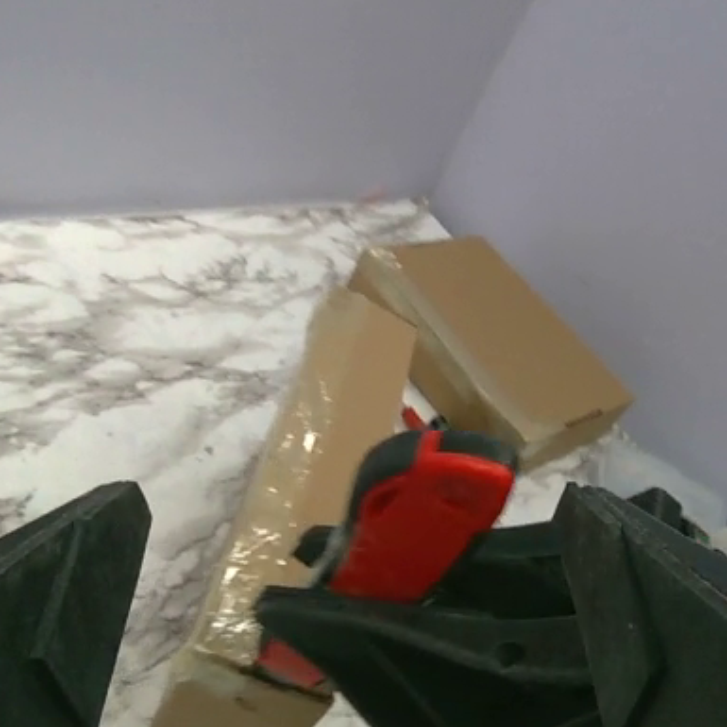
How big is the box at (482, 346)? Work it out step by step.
True size ≈ 27.4 cm
Edges: (387, 248), (577, 445)
Apparent size = √((577 − 387)² + (445 − 248)²) = 274 px
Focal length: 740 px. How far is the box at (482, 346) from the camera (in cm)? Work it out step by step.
Depth = focal length × true size / apparent size = 740 × 27.4 / 274 = 74.0 cm
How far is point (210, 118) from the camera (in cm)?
71.7
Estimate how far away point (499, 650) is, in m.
0.199
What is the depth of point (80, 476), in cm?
52.1
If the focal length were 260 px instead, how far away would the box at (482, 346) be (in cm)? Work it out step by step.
Depth = focal length × true size / apparent size = 260 × 27.4 / 274 = 26.0 cm
